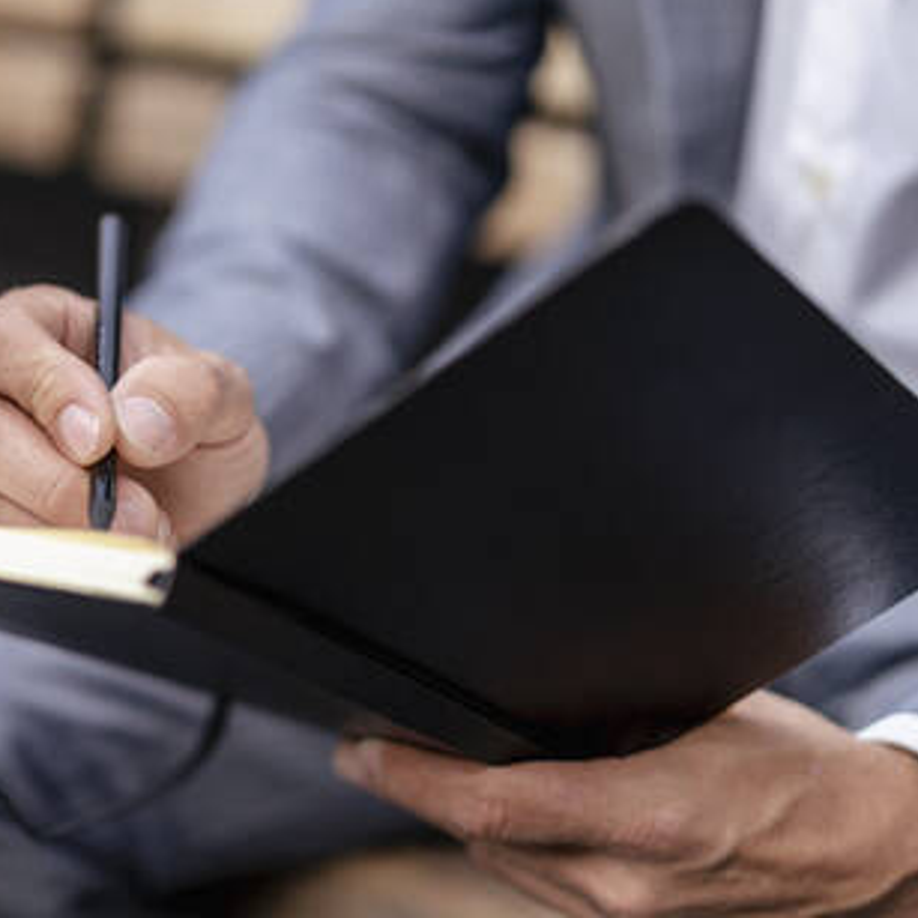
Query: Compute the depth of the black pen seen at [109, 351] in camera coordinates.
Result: About 787 millimetres
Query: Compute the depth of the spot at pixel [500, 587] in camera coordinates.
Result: About 699 millimetres
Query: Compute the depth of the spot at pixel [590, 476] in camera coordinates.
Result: About 675 millimetres
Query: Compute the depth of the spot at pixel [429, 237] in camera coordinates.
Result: About 1119 millimetres
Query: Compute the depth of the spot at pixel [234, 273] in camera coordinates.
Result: About 1046 millimetres
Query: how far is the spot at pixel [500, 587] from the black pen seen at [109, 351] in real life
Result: About 157 millimetres
